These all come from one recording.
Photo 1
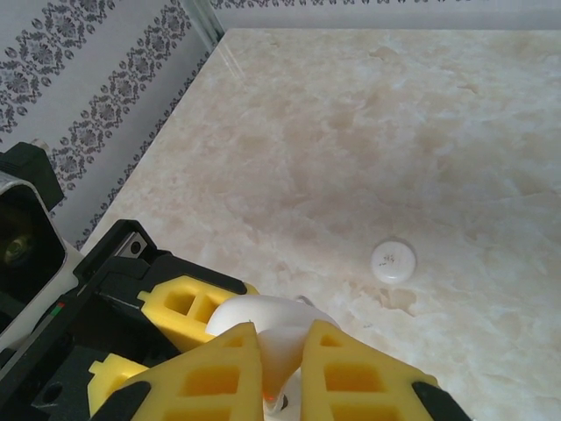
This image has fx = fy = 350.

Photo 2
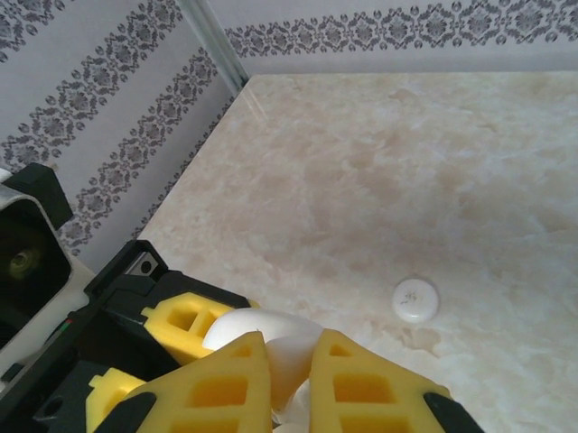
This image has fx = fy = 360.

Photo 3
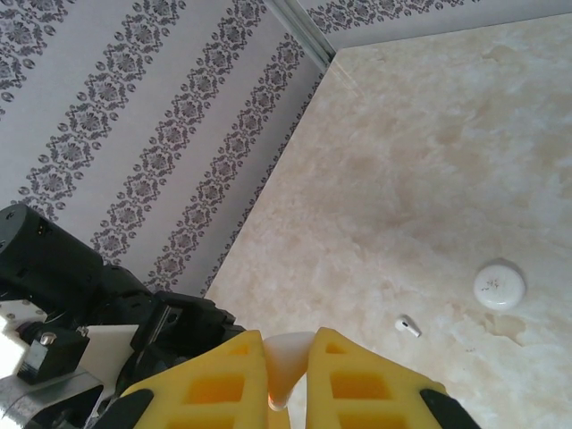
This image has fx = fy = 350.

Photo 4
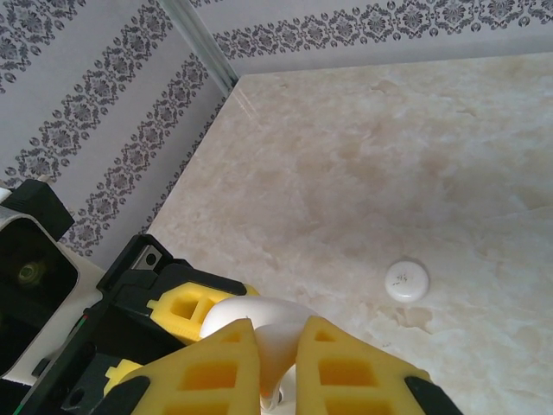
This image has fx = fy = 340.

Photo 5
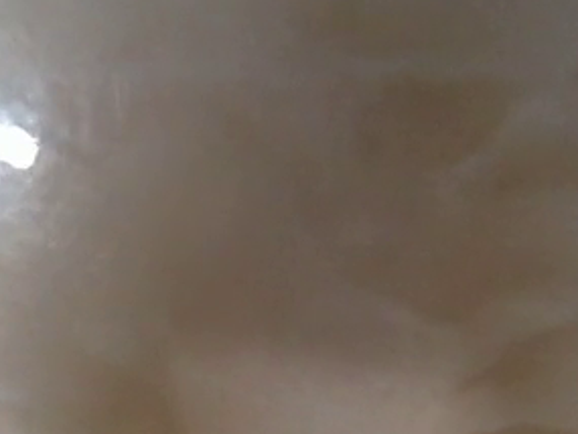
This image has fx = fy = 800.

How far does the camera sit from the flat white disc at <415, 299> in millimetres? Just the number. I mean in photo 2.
385
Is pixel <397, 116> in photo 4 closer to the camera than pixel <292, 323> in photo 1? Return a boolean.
False
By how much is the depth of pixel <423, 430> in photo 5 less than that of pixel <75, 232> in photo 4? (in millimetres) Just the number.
564
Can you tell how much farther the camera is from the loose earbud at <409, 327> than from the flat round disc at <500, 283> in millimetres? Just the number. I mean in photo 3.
58
